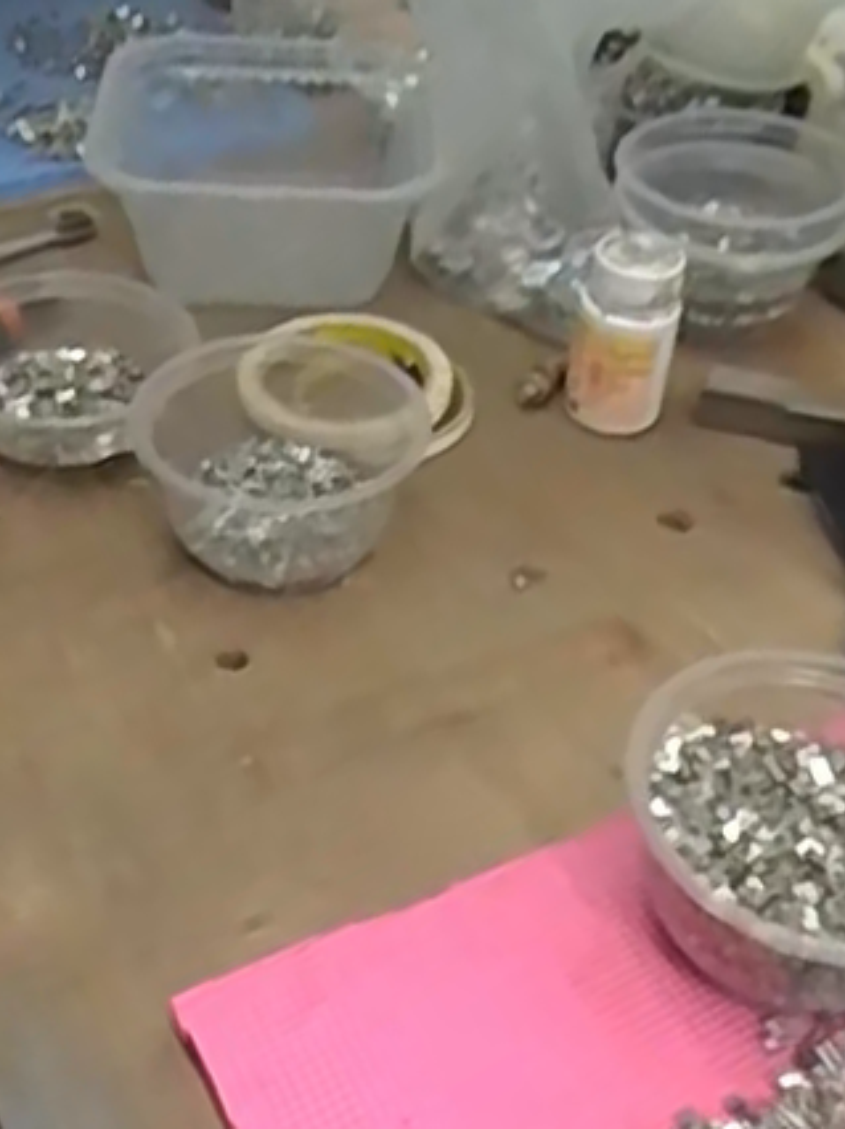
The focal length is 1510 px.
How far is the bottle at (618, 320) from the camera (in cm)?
67.9
